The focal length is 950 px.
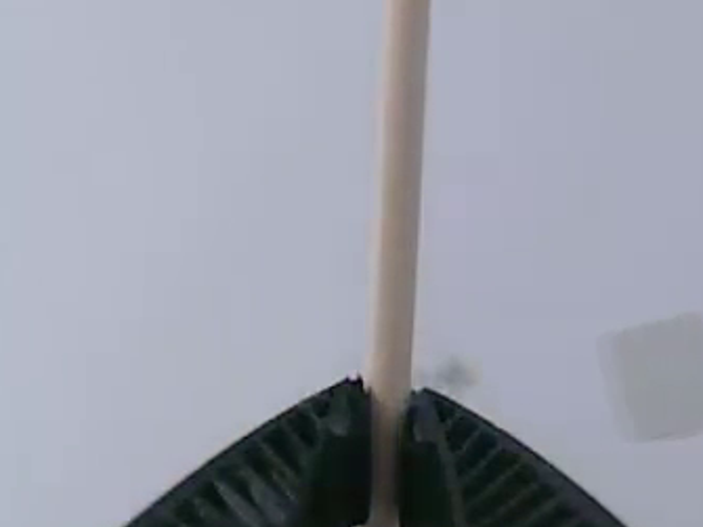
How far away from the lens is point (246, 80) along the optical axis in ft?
1.829

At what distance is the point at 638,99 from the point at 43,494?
1.386 ft

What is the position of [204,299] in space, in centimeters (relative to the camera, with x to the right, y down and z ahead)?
(-8.6, 2.1, 56.9)

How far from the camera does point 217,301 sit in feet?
1.856

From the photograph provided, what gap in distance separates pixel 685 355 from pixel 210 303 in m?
0.268

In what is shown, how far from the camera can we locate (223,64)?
0.564 m

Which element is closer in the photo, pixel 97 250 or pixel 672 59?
pixel 672 59

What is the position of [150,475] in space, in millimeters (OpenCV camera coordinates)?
(-116, 123, 575)

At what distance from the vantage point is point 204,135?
1.876 feet

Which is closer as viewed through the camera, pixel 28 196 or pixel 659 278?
pixel 659 278

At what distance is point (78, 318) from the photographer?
1.986 feet

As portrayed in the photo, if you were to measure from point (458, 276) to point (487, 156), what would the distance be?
2.60 inches

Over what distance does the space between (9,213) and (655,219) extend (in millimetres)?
399

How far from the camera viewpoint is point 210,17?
0.566 metres

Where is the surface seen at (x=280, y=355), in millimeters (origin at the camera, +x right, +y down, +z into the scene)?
(-40, 52, 545)

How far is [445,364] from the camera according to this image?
506mm

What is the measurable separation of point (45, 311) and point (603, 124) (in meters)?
0.362

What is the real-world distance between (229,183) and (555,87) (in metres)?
0.198

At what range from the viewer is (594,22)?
0.478 metres

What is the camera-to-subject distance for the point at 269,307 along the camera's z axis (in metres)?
0.551
